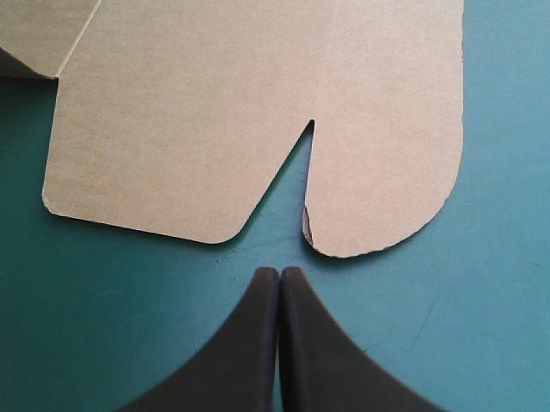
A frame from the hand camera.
1. More than 50cm between the camera and pixel (362, 75)?
no
2. Which is further off, pixel (215, 373) or pixel (241, 198)?
pixel (241, 198)
3. Depth estimate for pixel (187, 396), please. (Unit: cm) Just the number.
6.2
4. In this image, is pixel (201, 98) over 10cm away from the camera?
yes
